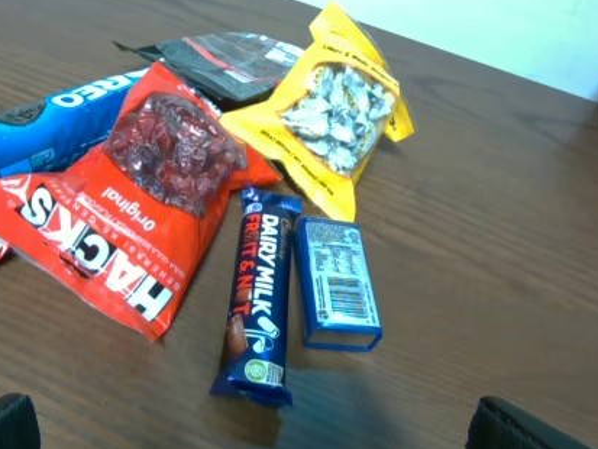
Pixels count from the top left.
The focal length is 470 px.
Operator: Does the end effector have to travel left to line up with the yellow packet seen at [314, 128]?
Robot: no
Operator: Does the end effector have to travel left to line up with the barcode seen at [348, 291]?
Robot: no
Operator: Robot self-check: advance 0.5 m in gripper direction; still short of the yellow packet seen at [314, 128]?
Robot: no
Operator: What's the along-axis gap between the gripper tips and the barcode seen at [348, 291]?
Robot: roughly 0.148 m
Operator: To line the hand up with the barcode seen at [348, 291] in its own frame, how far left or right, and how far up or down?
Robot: right: 0.053 m; down: 0.057 m
